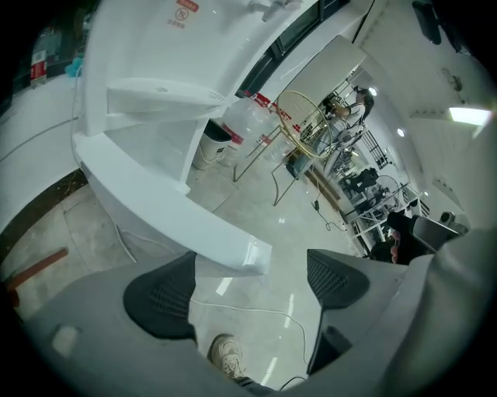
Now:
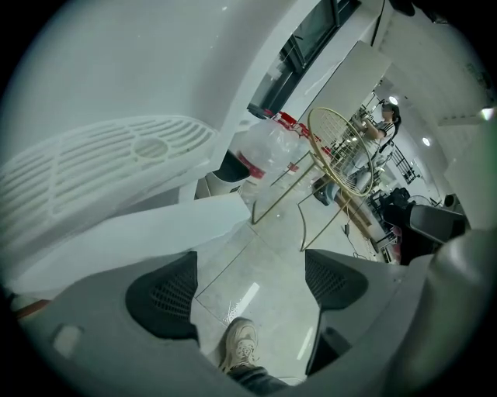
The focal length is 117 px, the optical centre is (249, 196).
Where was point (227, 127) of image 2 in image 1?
[229, 97]
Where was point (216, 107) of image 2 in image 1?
[227, 89]
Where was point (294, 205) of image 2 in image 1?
[268, 172]
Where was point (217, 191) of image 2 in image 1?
[208, 150]
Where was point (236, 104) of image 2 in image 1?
[234, 88]
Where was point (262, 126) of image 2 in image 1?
[241, 103]
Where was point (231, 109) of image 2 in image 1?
[232, 90]
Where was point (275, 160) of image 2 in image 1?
[251, 128]
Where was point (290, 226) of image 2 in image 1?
[264, 186]
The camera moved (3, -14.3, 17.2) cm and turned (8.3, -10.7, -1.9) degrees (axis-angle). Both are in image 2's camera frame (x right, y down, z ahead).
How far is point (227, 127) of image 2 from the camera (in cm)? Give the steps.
In image 1: (229, 97)
Lens distortion: too large to triangulate
Depth: about 10.8 cm
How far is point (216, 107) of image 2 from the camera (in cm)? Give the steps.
In image 1: (227, 89)
Lens distortion: too large to triangulate
Depth: about 8.9 cm
